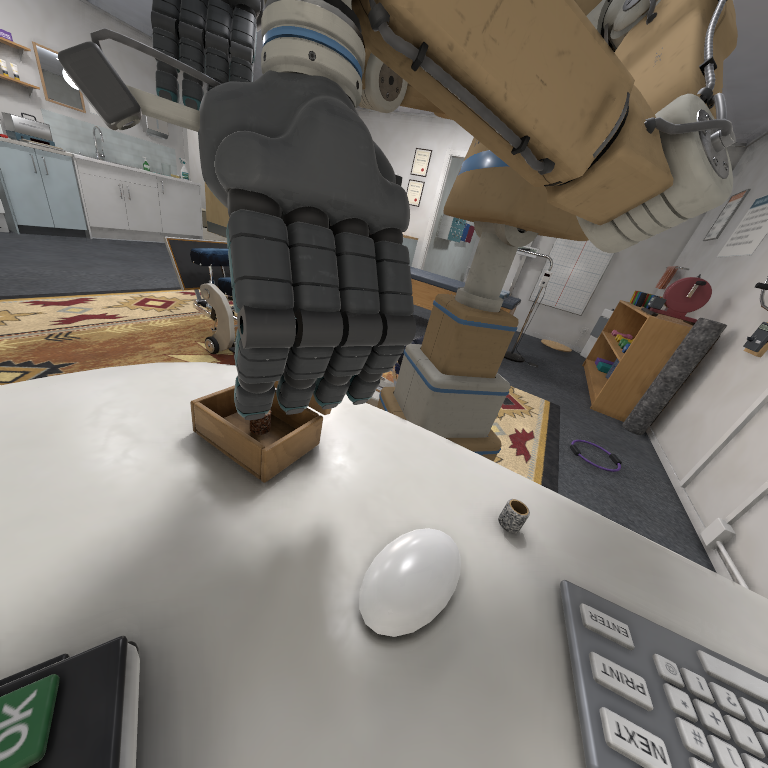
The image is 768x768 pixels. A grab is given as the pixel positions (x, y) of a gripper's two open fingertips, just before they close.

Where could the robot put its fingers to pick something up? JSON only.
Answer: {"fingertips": [[490, 506], [531, 536]]}

